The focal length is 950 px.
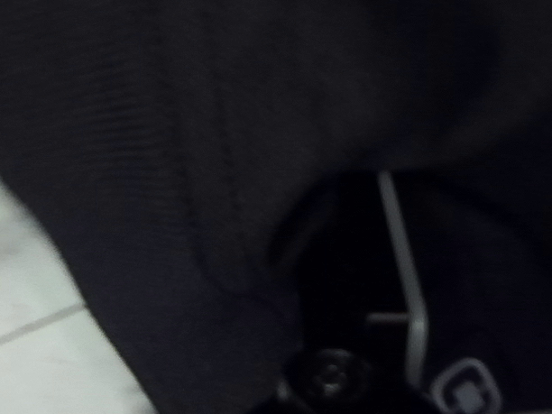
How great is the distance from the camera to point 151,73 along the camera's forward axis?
0.465 ft

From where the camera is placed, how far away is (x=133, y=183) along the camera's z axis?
14.7cm

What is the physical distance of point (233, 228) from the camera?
5.73 inches

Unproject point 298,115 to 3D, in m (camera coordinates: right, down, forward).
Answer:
(0.003, -0.014, 0.147)

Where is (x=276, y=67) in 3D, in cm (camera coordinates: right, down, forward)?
(0.0, -2.1, 14.6)

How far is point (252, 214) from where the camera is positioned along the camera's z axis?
0.476ft

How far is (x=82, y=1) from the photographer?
14.0 cm

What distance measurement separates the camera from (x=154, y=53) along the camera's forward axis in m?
0.141

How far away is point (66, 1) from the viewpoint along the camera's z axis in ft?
0.462

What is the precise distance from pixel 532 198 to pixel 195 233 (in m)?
0.083

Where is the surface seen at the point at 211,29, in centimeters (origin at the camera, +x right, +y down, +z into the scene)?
(-1.0, -2.7, 14.2)

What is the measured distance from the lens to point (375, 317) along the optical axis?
0.113 m

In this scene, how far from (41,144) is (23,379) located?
56mm

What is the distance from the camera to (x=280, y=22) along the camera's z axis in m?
0.145
